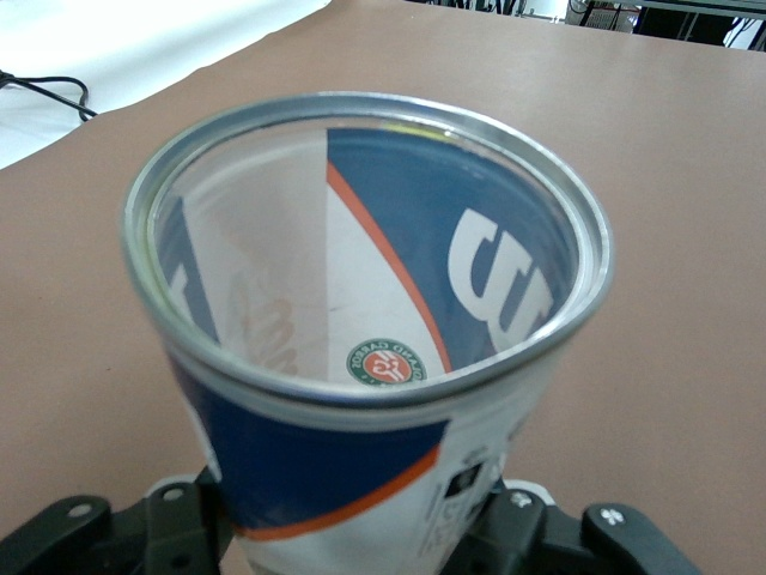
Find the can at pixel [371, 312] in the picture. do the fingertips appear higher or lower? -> Lower
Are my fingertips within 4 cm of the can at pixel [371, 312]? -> No
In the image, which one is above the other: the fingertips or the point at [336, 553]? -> The fingertips
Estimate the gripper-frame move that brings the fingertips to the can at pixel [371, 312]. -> 0.5 cm to the right, 5.4 cm up, 1.2 cm forward
